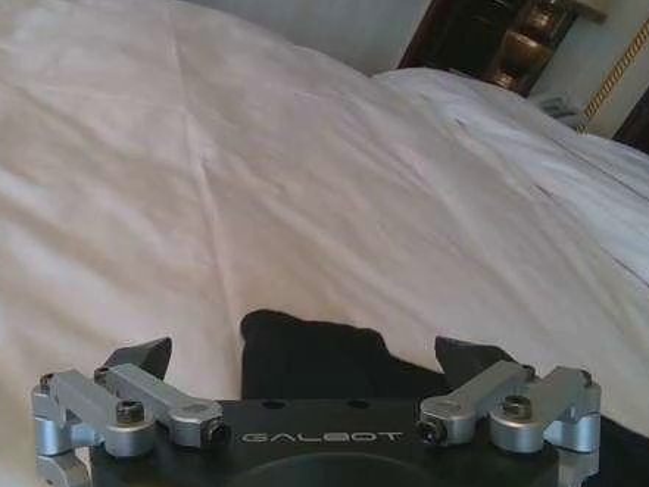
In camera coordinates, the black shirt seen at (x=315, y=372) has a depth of 38 cm.
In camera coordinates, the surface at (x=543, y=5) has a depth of 241 cm.
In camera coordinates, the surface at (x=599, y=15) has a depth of 233 cm.
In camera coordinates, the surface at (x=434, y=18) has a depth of 352 cm.
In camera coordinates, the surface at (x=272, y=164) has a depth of 67 cm.
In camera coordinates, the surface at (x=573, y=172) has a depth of 117 cm.
